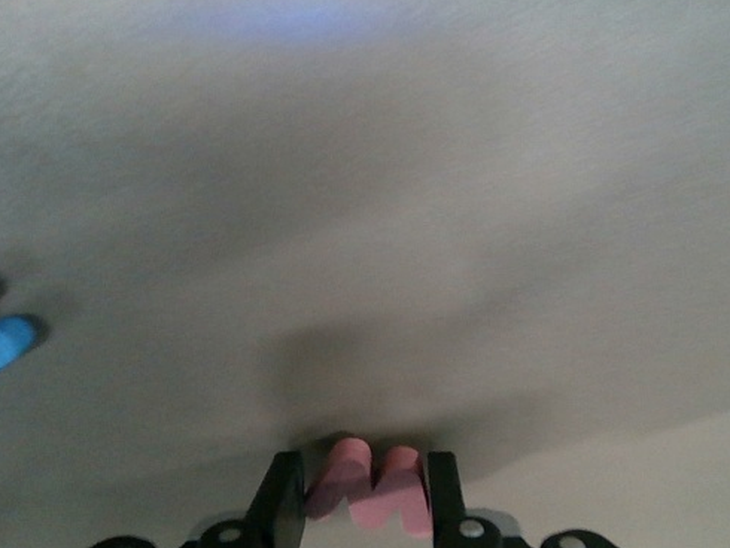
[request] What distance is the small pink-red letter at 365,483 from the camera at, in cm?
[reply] Approximately 15.1 cm.
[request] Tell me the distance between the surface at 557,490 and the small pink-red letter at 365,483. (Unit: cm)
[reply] Approximately 6.2 cm.
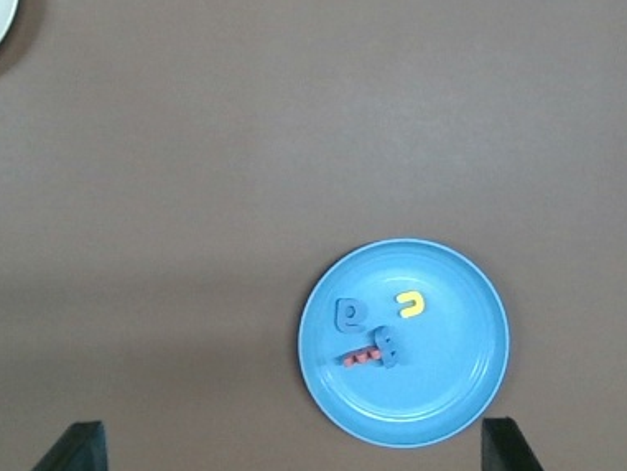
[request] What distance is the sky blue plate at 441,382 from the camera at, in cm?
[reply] Approximately 62.0 cm.
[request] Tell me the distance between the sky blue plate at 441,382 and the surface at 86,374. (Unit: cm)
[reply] Approximately 34.3 cm.
